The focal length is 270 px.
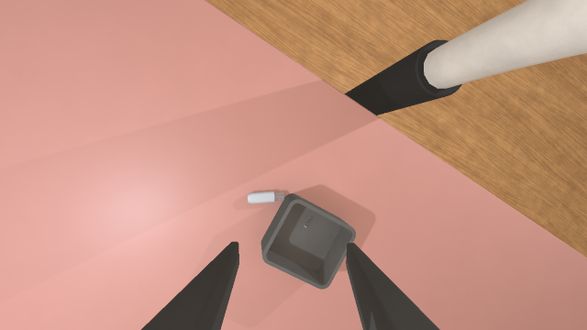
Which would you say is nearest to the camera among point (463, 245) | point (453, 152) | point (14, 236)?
point (14, 236)

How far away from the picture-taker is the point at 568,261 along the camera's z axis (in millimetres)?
514

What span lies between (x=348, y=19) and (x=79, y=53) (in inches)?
43.91

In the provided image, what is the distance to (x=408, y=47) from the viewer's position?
1263 mm

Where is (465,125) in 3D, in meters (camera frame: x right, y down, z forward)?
(0.837, -0.194, 1.329)

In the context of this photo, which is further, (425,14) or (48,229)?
(425,14)

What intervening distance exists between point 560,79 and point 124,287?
6.545ft

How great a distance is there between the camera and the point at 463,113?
1.32 m

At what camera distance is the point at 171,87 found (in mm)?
392

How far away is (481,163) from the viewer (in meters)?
1.35

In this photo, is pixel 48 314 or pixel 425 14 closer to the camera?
pixel 48 314

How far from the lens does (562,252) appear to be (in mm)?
511

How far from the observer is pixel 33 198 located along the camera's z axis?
0.37 m

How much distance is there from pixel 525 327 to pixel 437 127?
0.97 metres

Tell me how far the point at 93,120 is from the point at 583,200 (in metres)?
2.14

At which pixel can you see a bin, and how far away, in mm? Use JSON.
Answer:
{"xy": [308, 244], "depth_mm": 433}

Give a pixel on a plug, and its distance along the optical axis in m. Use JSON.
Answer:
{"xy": [265, 197], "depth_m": 0.408}

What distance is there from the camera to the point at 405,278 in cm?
46.5

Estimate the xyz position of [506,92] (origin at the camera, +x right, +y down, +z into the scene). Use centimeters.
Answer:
(105.7, -36.1, 135.3)
